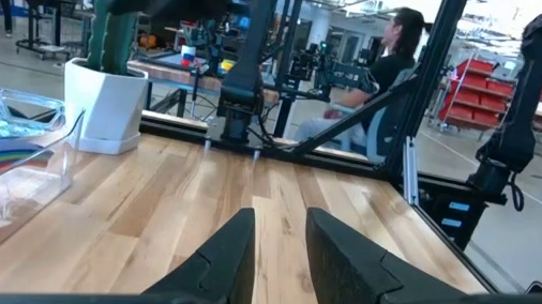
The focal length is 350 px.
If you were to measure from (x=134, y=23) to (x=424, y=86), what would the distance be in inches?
22.43

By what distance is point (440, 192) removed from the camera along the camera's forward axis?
818 mm

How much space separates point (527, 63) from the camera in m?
0.765

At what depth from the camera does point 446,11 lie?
683mm

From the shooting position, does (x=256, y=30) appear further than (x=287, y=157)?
No

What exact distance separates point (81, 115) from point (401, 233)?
1.664ft

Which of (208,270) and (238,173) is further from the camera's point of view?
(238,173)

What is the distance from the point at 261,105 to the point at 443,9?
39.3 centimetres

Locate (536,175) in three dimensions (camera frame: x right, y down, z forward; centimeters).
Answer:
(406.6, 36.0, 549.0)

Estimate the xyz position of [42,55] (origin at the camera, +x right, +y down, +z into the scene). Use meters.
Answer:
(-3.253, -1.380, 4.780)

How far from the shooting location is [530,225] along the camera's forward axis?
3409 millimetres

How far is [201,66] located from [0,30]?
198.27 inches

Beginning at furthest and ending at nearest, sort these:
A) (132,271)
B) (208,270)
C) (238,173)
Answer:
1. (238,173)
2. (132,271)
3. (208,270)

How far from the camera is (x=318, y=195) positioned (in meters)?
0.637

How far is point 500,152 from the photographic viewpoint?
31.49 inches

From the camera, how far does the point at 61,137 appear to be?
1.305 ft

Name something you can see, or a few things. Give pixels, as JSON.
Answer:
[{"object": "seated person", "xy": [392, 48]}, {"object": "basket", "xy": [42, 130]}]

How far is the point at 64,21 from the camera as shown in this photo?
4.945 m
